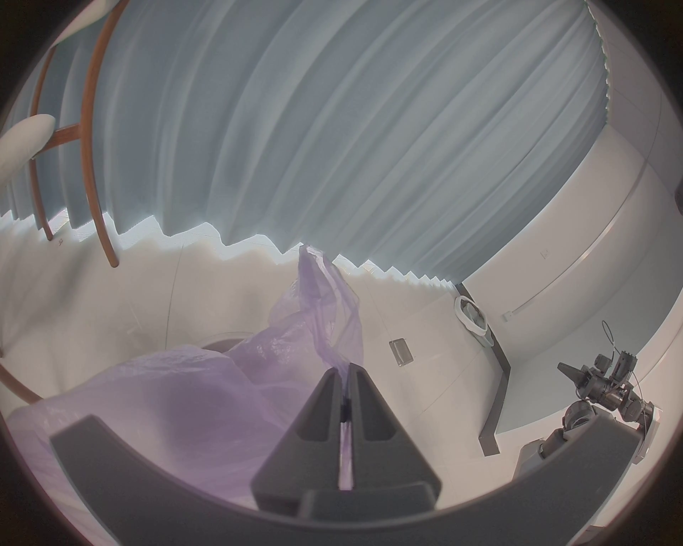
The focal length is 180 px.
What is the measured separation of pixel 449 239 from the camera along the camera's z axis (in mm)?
1030

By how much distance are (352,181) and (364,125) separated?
22.1 centimetres

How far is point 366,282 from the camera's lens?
94.2 cm

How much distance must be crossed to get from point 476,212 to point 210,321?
4.317 feet

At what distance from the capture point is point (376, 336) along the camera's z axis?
2.413ft

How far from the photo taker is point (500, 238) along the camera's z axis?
1.27 meters

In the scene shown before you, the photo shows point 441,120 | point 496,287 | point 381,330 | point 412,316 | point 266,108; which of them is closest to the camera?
point 266,108

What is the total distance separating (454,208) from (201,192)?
110.0 centimetres

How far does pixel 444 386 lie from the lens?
0.75 m

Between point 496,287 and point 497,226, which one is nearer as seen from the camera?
point 497,226

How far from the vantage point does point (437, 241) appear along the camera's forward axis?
1.01m

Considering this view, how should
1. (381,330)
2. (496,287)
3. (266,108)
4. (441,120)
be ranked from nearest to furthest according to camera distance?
(266,108) → (441,120) → (381,330) → (496,287)

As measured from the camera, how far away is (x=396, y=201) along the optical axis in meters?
0.72

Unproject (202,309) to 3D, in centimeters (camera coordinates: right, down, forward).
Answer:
(-37.6, 9.8, 42.3)

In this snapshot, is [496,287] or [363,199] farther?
[496,287]

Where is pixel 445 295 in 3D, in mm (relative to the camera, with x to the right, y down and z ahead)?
(908, 197, 1484)

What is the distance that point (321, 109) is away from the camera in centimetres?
40.4

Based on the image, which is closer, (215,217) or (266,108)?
(266,108)

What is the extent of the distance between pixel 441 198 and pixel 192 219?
1020mm

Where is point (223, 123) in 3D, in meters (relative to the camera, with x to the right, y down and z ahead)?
(-0.298, -0.380, 0.334)

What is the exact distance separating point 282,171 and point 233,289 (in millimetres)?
395

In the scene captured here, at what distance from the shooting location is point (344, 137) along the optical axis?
17.15 inches

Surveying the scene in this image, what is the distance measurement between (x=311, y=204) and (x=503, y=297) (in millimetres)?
1979
